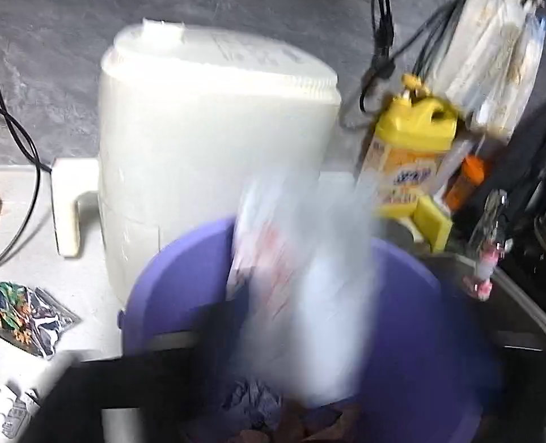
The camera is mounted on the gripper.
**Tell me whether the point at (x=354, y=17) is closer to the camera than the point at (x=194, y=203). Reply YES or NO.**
NO

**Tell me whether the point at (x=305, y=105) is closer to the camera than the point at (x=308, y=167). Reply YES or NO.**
YES

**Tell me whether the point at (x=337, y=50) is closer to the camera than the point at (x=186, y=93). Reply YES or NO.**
NO

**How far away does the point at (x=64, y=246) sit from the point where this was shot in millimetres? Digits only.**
341

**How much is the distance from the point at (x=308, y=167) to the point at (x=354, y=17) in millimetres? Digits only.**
290

